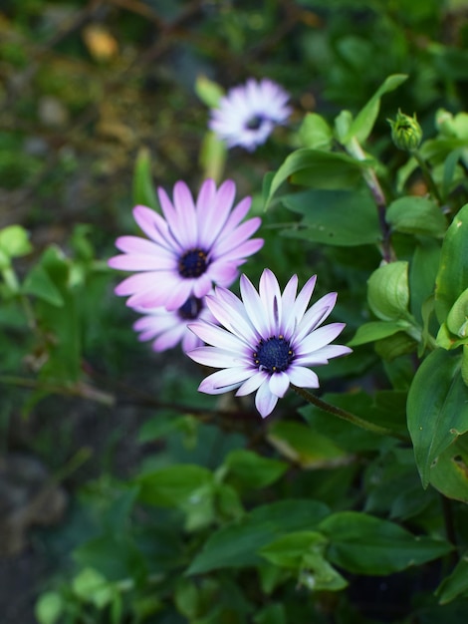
Could a parallel gripper set to 30 millimetres close around the flower center disc at (273,354)? Return a boolean. True
How much is the width of the green stem at (375,195)? About 4 millimetres
If you measured the green leaf at (256,533) with a tape, what would you get along its longest side? About 68 millimetres
Give me the direct distance from the purple petal at (271,301) to the green stem at (375,195). About 99 millimetres
the osteospermum flower at (266,339) broader than 20 millimetres
Return a boolean. True
Can I get the width of the white petal at (224,381)? About 7 millimetres
